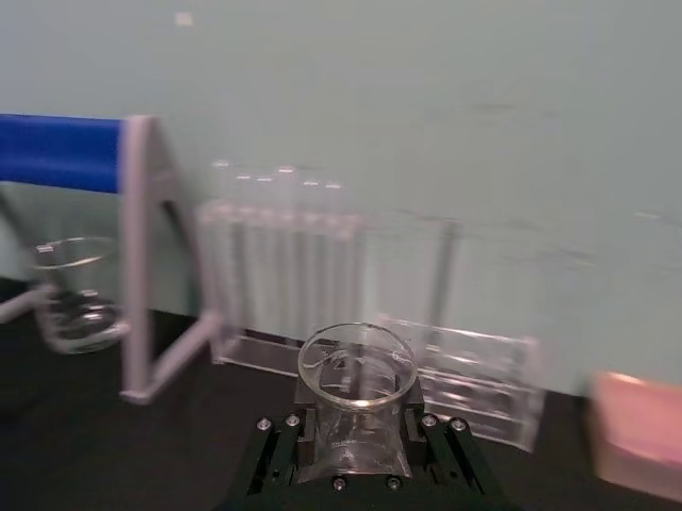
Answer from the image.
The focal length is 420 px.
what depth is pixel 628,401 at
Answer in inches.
about 14.4 in
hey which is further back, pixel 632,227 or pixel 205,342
pixel 205,342
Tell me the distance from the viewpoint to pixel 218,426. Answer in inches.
about 15.6 in
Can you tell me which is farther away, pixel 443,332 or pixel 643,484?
pixel 443,332
